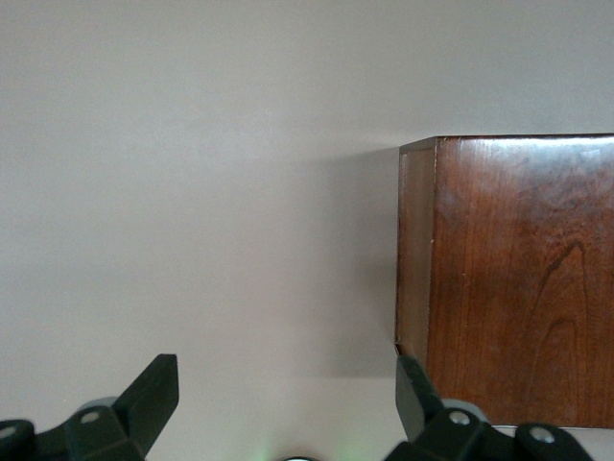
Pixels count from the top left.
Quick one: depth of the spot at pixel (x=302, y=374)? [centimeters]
Close to 67.1 centimeters.
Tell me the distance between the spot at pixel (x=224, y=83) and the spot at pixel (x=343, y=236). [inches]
That's roughly 12.3 inches.
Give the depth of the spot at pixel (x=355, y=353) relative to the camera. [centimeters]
65.9 centimeters, roughly.
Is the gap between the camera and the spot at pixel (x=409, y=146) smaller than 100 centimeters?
Yes
